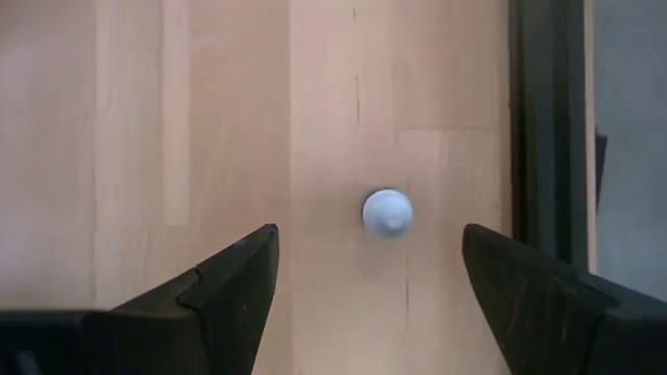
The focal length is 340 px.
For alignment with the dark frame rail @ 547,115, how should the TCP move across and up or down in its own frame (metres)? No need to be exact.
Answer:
right by 0.08 metres and up by 0.04 metres
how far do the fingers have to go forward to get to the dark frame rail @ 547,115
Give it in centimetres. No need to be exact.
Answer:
approx. 4 centimetres
